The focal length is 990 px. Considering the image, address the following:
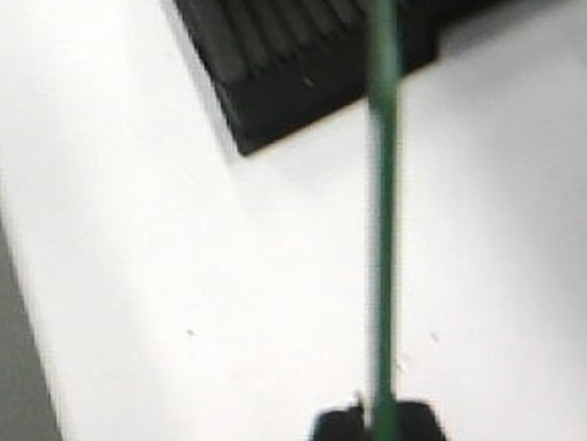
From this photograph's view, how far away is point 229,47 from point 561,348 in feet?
0.574

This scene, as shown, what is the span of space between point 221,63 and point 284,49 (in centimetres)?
2.7

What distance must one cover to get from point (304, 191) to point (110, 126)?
102 mm

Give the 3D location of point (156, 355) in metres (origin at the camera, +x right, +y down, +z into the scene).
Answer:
(-0.051, 0.051, 0.382)

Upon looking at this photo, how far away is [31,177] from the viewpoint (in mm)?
445

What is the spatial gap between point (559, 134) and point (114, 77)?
0.203m

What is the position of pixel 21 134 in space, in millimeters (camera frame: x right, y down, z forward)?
(-122, -39, 459)

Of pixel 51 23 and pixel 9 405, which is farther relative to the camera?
pixel 9 405

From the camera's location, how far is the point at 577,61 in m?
0.389

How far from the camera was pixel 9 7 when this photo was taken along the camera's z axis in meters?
0.503

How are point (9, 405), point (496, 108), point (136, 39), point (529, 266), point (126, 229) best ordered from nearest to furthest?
point (529, 266)
point (496, 108)
point (126, 229)
point (136, 39)
point (9, 405)

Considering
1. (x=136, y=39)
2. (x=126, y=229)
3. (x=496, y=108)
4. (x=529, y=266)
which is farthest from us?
(x=136, y=39)

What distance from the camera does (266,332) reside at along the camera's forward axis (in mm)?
372

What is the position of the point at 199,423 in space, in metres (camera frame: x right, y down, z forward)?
(-0.034, 0.073, 0.362)

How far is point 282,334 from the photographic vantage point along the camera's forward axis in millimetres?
370

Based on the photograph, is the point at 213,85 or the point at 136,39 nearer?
the point at 213,85

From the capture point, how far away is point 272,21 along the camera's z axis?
401mm

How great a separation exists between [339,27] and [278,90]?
35mm

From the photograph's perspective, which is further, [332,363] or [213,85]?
[213,85]

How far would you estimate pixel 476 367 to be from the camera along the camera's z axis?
13.43 inches

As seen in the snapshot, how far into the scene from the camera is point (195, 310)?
0.386 metres

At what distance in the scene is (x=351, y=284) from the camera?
0.372m
